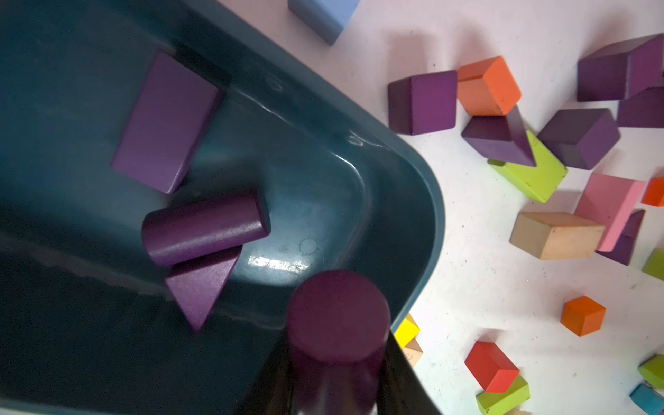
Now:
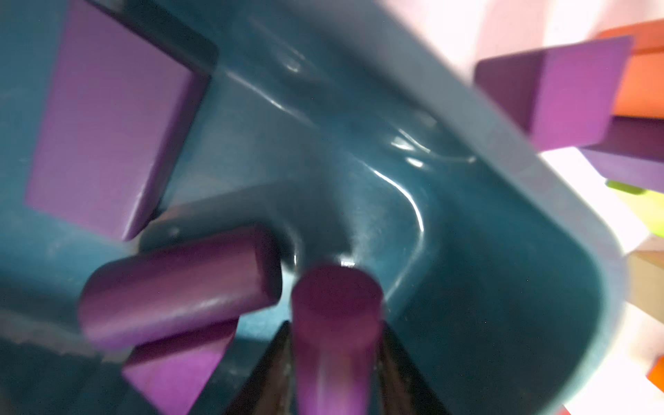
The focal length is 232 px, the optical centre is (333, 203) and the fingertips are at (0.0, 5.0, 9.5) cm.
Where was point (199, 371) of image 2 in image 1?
[216, 279]
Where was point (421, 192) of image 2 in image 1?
[362, 166]
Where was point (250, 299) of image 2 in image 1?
[252, 231]
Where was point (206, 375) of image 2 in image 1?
[220, 282]
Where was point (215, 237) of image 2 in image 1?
[228, 192]
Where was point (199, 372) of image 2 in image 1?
[216, 280]
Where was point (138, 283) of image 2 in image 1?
[179, 217]
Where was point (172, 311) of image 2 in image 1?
[202, 236]
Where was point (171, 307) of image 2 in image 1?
[201, 233]
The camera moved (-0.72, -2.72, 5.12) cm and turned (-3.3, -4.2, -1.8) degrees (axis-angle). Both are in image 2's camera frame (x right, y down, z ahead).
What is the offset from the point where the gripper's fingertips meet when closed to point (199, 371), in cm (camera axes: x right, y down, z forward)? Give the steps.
Match in image 1: (216, 279)
Lens distortion: small
Corrected for the turn = (216, 279) rotated by (3.3, 4.2, 1.8) degrees = (236, 259)
Shift in y = 259 − 371 = -112 px
Pixels from centre = 259 − 203 = 56 px
Depth = (focal length × move down − pixels from centre × move ahead) ÷ shift = (232 × (-2.72) − 56 × 5.12) ÷ (-112) = (-631.04 − 286.72) ÷ (-112) = -917.76 ÷ (-112) = 8.2 cm
Right of the camera ≈ -4.8 cm
Down from the camera ≈ 5.6 cm
From the fingertips = (right, down, depth) − fingertips = (-4.8, 5.6, 8.2) − (0.0, 5.0, 9.5) = (-4.8, 0.6, -1.3) cm
Between the fingers? maybe
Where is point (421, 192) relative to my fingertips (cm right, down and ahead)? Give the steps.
Match in image 1: (362, 166)
Lens distortion: small
Corrected for the turn = (362, 166) rotated by (3.3, 4.2, 1.8) degrees = (381, 153)
Shift in x = 381 − 421 = -40 px
Pixels from centre = 381 − 333 = 48 px
Depth = (focal length × move right − pixels from centre × move ahead) ÷ shift = (232 × (-0.72) − 48 × 5.12) ÷ (-40) = (-167.04 − 245.76) ÷ (-40) = -412.8 ÷ (-40) = 10.3 cm
Right of the camera = (x − centre x) × depth ÷ focal length = (421 − 333) × 10.3 ÷ 232 = 3.9 cm
Down from the camera = (y − centre y) × depth ÷ focal length = (192 − 203) × 10.3 ÷ 232 = -0.5 cm
From the fingertips = (right, down, depth) − fingertips = (3.9, -0.5, 10.3) − (0.0, 5.0, 9.5) = (3.9, -5.5, 0.8) cm
Between the fingers? no
